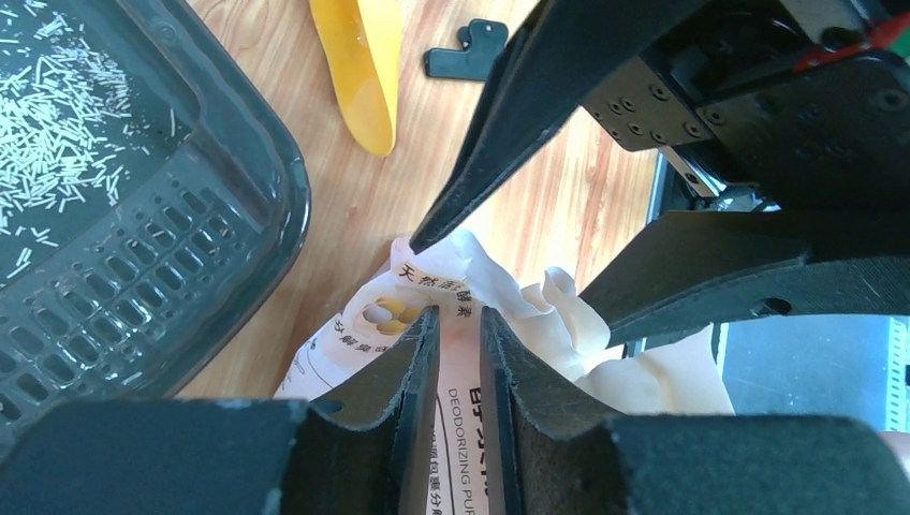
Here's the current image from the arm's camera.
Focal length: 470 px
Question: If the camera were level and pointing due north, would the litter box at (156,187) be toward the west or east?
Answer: west

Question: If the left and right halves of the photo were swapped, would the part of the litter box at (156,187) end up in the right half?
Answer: yes

